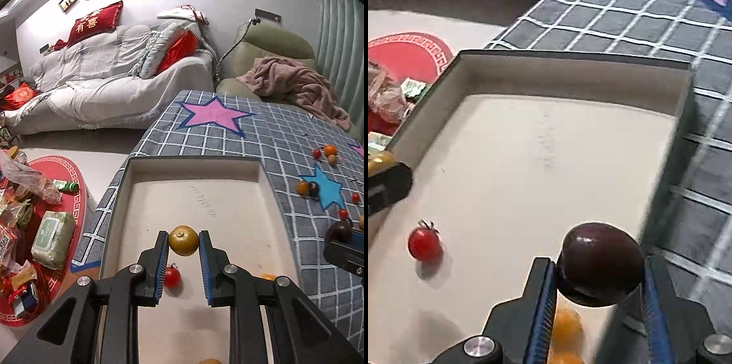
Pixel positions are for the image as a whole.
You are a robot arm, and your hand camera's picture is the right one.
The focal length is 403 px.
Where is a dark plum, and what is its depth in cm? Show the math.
Pixel: (599, 263)
Endpoints: (555, 265), (644, 265)
Size in the image = 644 - 555 = 89 px
Real size ≈ 2.6 cm
Depth = focal length · real size / size in the image = 403 · 2.6 / 89 = 11.8 cm
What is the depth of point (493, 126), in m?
0.312
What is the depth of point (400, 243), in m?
0.265
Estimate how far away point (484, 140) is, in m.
0.305
